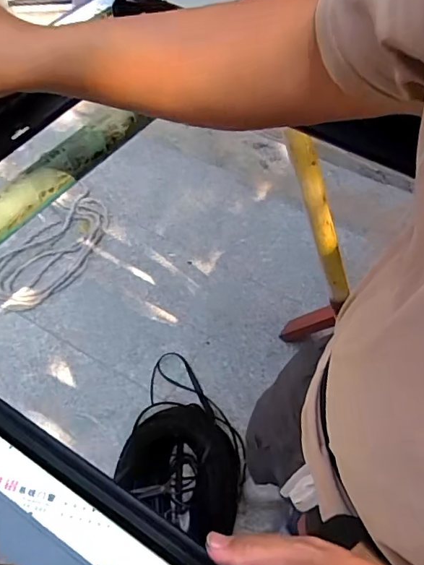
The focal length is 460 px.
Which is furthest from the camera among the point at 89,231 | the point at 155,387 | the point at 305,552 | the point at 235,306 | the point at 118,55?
the point at 89,231

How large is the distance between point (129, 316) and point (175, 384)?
0.33 m

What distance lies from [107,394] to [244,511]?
0.58 meters

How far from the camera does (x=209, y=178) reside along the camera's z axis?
2064 mm

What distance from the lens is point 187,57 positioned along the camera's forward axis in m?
0.38

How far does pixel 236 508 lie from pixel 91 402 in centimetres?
58.2

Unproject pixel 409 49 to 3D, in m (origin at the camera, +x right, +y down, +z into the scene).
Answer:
(0.118, -0.139, 0.282)

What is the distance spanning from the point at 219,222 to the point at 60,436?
1056 millimetres

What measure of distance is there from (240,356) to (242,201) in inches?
29.61

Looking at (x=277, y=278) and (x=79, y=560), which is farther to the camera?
(x=277, y=278)

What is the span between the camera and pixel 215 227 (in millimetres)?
1968

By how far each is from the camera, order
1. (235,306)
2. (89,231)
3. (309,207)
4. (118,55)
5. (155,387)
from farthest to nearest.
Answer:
1. (89,231)
2. (235,306)
3. (155,387)
4. (309,207)
5. (118,55)

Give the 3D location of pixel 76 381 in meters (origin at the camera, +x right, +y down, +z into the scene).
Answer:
(-0.471, 0.343, 1.573)

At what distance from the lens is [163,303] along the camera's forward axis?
1.76 m

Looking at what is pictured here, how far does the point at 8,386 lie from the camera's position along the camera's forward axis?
1545 mm

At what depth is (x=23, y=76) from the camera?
1.264ft

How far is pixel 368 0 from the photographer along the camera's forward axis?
0.30 meters

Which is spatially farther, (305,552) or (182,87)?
(182,87)

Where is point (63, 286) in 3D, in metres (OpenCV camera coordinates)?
(-0.575, 0.018, 1.780)

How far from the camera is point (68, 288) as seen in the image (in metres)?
1.77

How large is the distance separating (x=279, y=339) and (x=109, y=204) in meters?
0.95

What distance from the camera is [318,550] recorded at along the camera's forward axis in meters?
0.26

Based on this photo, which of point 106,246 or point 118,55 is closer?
point 118,55
